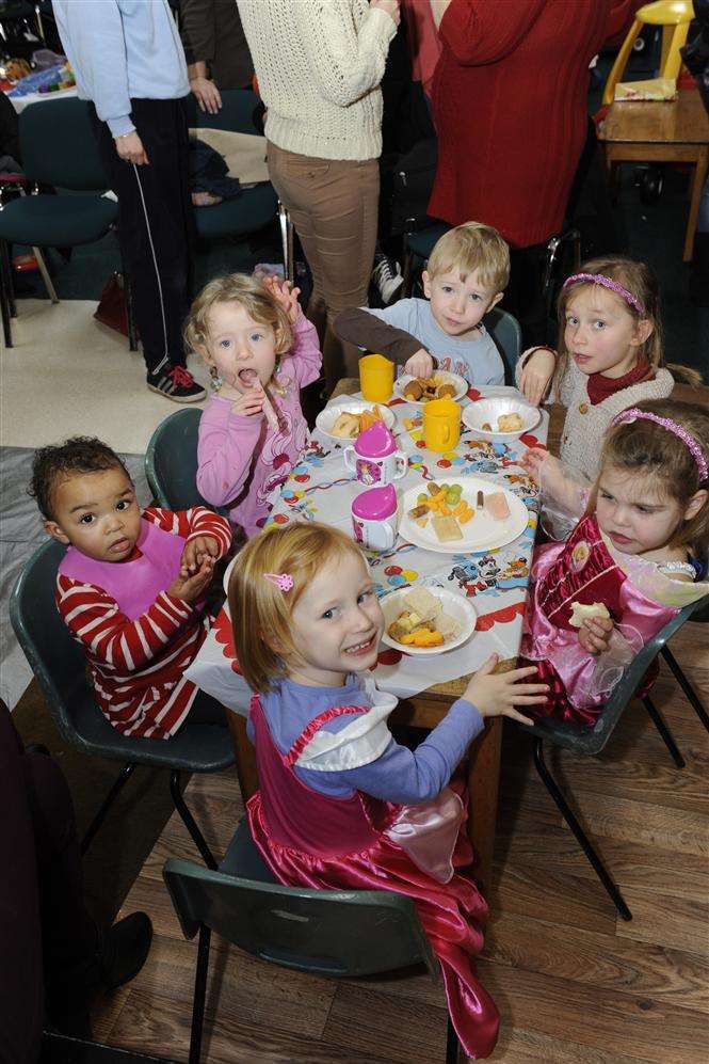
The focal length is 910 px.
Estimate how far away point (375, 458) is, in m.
1.782
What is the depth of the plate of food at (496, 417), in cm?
206.8
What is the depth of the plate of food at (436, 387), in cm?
217.0
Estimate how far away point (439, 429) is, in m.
1.956
